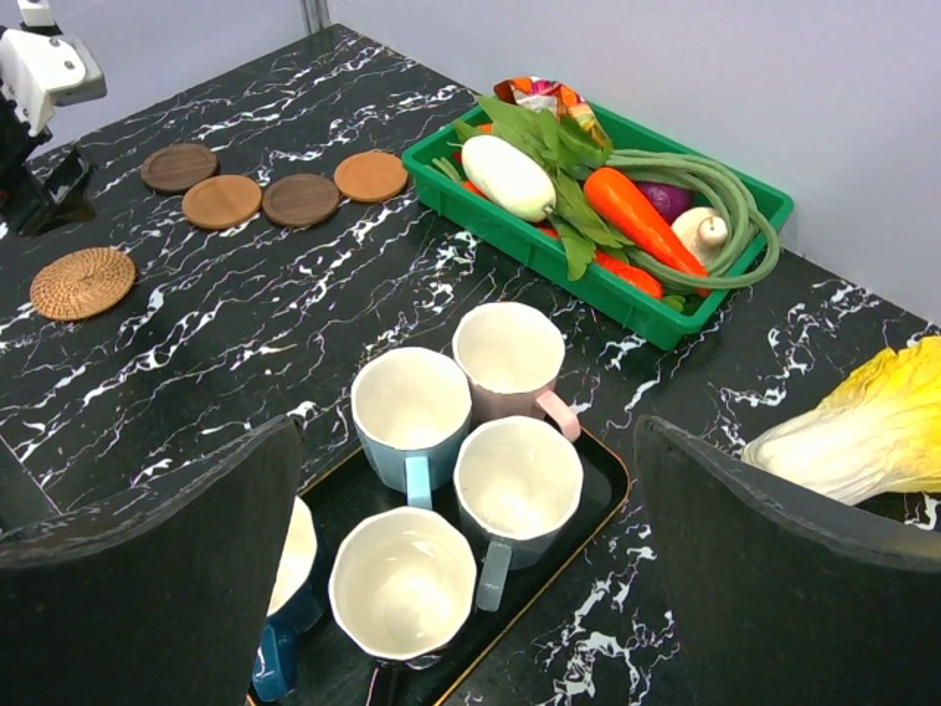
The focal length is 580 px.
Operator: If a conveyor moved the yellow cabbage sideways until it reached the gripper, would it carry the yellow cabbage left or right in the camera image?
Robot: left
Operator: Would the centre of the photo get closer to the yellow cabbage if the yellow cabbage were nudged slightly leftward?
Robot: yes
